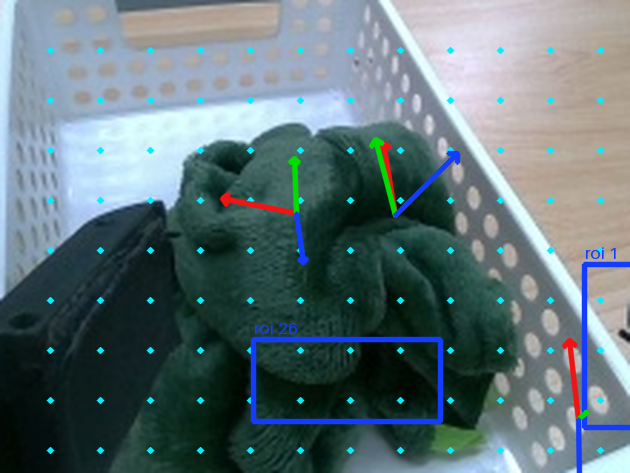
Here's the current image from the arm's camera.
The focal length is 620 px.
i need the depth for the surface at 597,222 Roughly 12.4 inches.
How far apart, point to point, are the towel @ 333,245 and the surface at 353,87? Roughly 7.2 inches.
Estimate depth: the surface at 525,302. Roughly 8.4 inches.
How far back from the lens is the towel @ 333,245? Roughly 7.0 inches.
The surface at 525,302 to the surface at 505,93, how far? Roughly 7.8 inches.
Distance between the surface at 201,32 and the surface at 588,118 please Roughly 9.5 inches.
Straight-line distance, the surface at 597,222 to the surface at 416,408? Roughly 6.2 inches.
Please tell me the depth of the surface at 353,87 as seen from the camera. Roughly 13.4 inches.
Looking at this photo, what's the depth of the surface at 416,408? Roughly 8.7 inches.
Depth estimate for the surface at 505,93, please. Roughly 14.7 inches.
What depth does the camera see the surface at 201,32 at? Roughly 14.9 inches.
